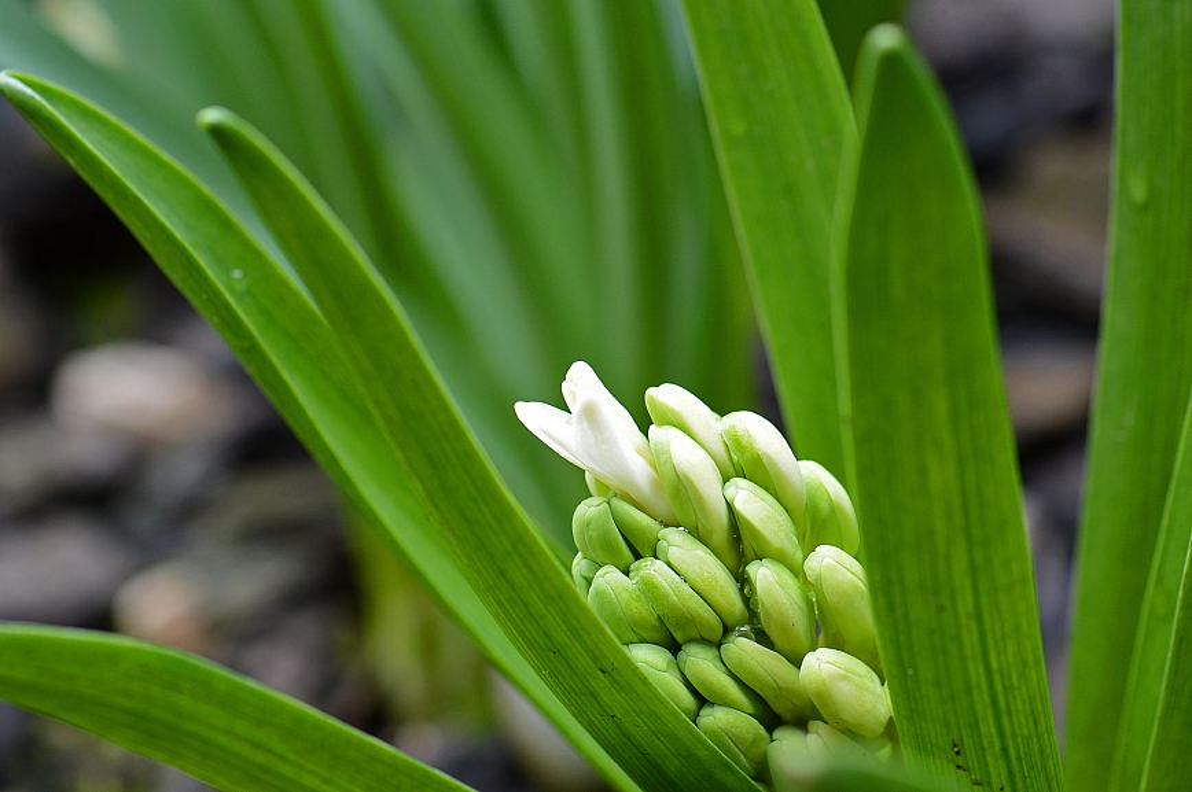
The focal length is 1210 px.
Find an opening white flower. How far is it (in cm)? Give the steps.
Pixel: (600, 439)
Edge pixels: (518, 402), (674, 518)
Size in pixels = √((674 − 518)² + (518 − 402)²) = 194 px
Actual size ≈ 2.5 cm
Distance = focal length × actual size / size in pixels = 1210 × 2.5 / 194 = 15.6 cm
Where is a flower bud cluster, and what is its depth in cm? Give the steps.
Pixel: (724, 573)
Edge pixels: (576, 367), (860, 758)
Size in pixels = √((860 − 576)² + (758 − 367)²) = 483 px
Actual size ≈ 6.1 cm
Distance = focal length × actual size / size in pixels = 1210 × 6.1 / 483 = 15.3 cm
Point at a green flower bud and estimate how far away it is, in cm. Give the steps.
Pixel: (695, 492)
Edge pixels: (655, 424), (735, 570)
Size in pixels = √((735 − 655)² + (570 − 424)²) = 166 px
Actual size ≈ 2.1 cm
Distance = focal length × actual size / size in pixels = 1210 × 2.1 / 166 = 15.3 cm
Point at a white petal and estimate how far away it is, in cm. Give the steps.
Pixel: (606, 402)
Edge pixels: (567, 369), (652, 457)
Size in pixels = √((652 − 567)² + (457 − 369)²) = 122 px
Actual size ≈ 1.5 cm
Distance = focal length × actual size / size in pixels = 1210 × 1.5 / 122 = 14.9 cm
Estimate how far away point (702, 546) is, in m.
0.154
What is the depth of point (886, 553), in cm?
12.0
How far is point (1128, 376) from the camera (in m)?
0.177
